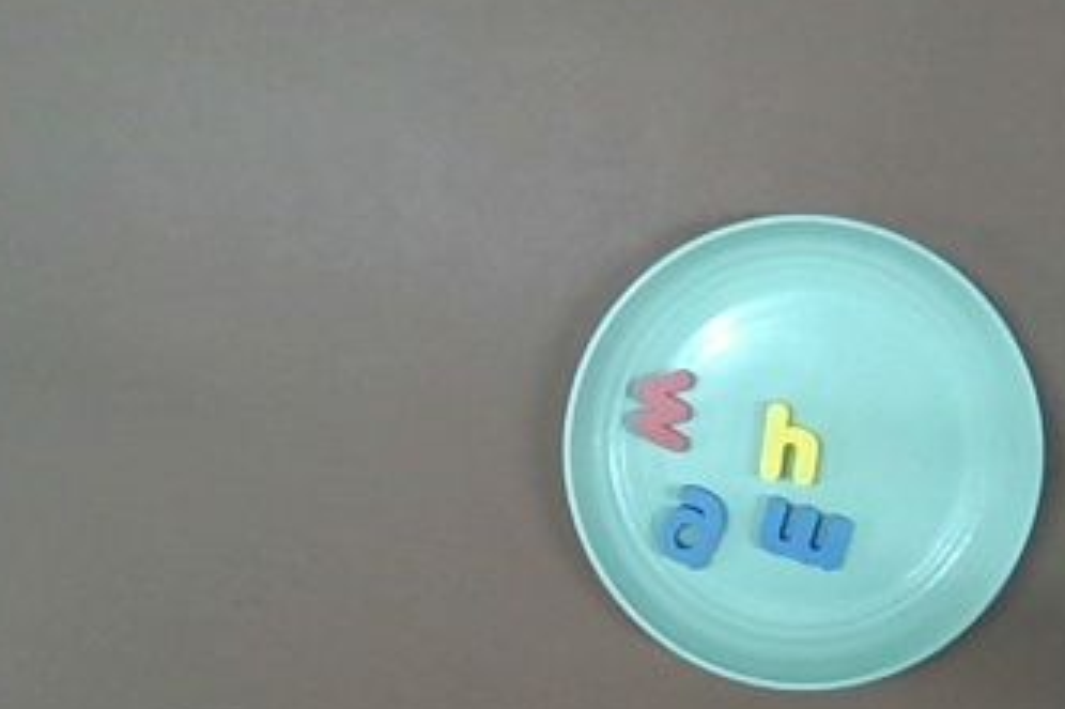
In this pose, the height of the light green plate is 21mm.
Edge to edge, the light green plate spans 199mm.
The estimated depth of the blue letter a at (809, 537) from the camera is 535mm.
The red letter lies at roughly 540mm from the camera.
